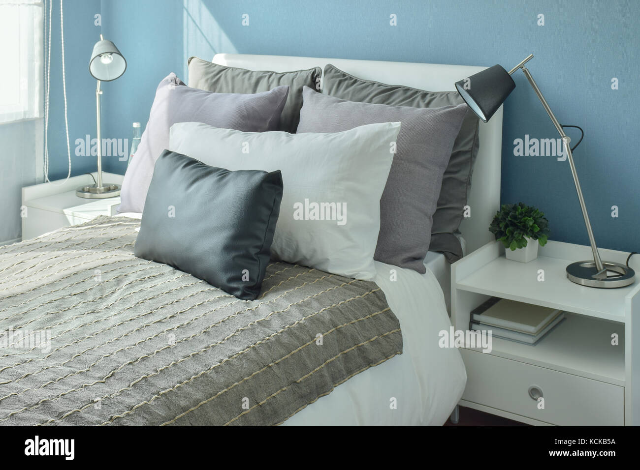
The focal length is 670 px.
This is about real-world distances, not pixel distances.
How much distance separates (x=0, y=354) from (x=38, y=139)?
196cm

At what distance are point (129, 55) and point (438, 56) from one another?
157cm

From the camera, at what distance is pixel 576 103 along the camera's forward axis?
209cm

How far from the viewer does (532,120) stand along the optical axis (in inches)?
85.4

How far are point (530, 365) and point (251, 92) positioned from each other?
133 cm

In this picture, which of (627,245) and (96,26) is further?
(96,26)

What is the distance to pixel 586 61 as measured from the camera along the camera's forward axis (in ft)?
6.71

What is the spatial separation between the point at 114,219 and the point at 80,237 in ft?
0.71

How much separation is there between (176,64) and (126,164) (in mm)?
606

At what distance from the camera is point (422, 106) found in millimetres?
2076

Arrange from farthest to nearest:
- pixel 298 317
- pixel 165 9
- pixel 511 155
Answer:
pixel 165 9
pixel 511 155
pixel 298 317

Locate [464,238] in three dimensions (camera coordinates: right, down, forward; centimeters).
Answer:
(49, 1, 227)

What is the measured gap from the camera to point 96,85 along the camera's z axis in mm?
3225

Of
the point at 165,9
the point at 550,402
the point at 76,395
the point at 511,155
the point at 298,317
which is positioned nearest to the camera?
the point at 76,395

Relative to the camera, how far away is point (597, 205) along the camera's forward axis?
6.92 feet

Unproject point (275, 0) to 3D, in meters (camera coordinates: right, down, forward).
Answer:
(-0.18, -0.93, 2.66)

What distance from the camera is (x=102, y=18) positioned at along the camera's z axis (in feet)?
10.5

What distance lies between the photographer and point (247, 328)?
1460 millimetres

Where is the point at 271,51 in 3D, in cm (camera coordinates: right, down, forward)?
(-20, -75, 272)

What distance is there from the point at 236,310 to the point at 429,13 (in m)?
1.33

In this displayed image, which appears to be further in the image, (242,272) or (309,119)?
(309,119)

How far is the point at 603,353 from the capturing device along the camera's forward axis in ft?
6.23
